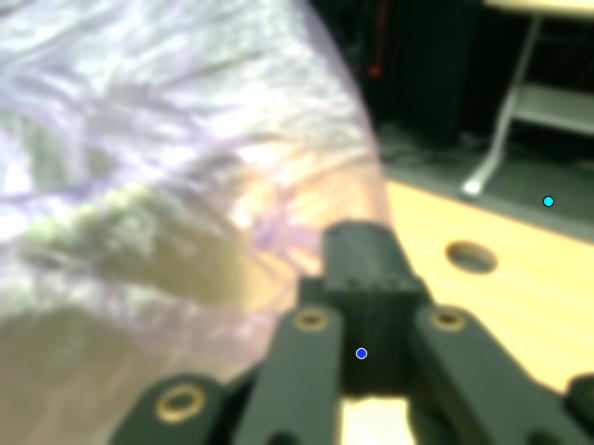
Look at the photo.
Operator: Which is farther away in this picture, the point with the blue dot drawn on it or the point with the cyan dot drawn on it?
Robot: point with the cyan dot drawn on it
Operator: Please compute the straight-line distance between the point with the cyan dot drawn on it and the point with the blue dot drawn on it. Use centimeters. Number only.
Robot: 182
